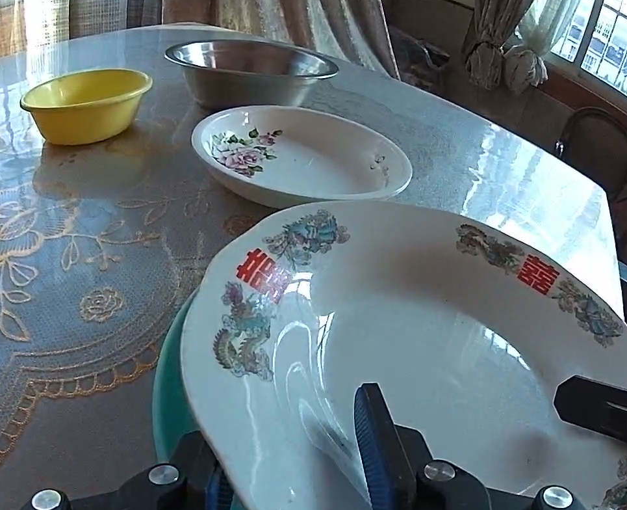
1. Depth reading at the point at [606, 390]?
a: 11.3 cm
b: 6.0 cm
a
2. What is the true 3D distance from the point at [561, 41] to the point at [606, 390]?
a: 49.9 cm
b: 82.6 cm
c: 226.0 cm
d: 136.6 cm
c
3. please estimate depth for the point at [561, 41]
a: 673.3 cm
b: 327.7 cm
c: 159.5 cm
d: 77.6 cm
c
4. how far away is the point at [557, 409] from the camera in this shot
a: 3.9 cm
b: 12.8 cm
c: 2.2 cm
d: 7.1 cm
b
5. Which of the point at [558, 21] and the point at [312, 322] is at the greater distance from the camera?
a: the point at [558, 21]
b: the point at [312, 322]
a
